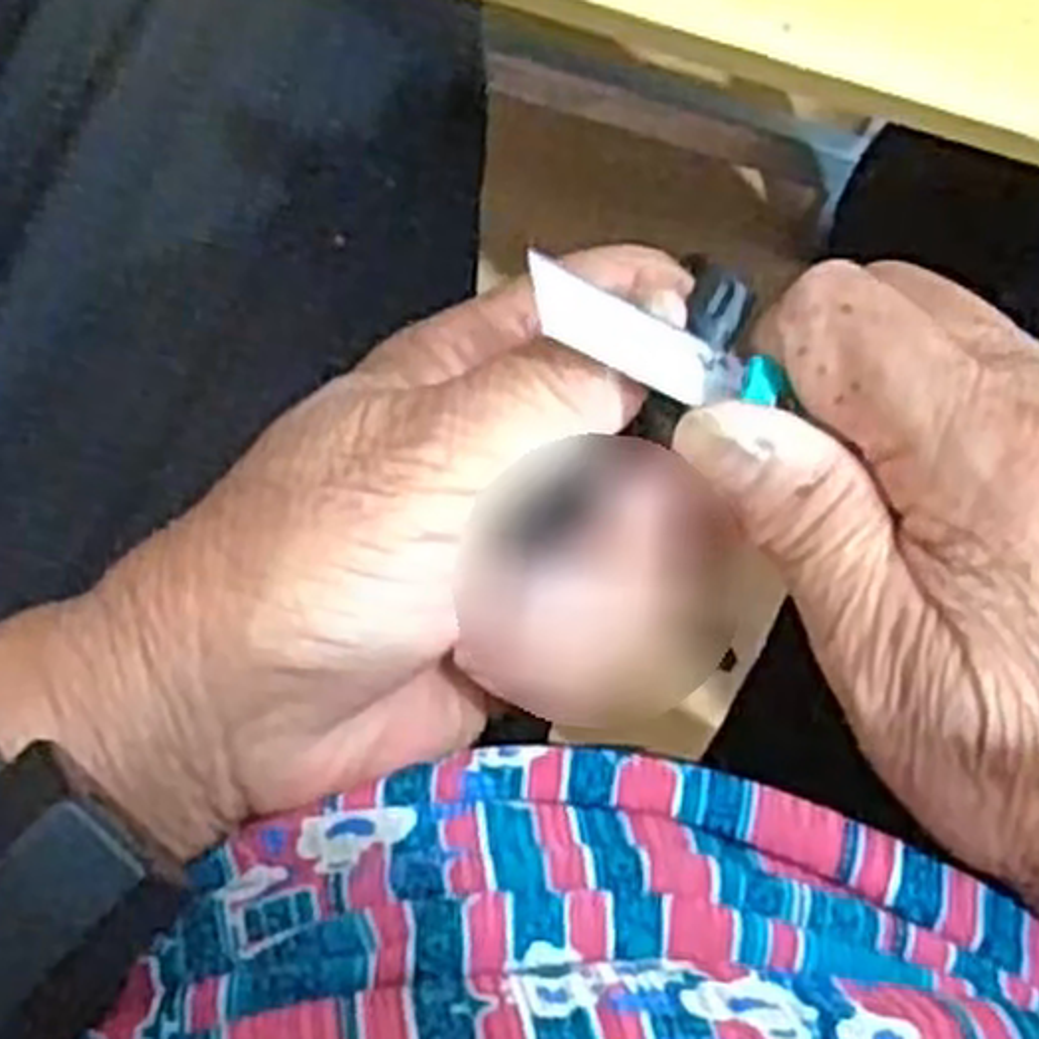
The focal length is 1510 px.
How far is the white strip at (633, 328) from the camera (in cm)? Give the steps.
Edges: (530, 283), (735, 394)
Actual size ≈ 4.0 cm
Size in pixels = sqrt((735 - 530)^2 + (394 - 283)^2) = 233 px
Depth = focal length * actual size / size in pixels = 1510 * 4.0 / 233 = 25.9 cm
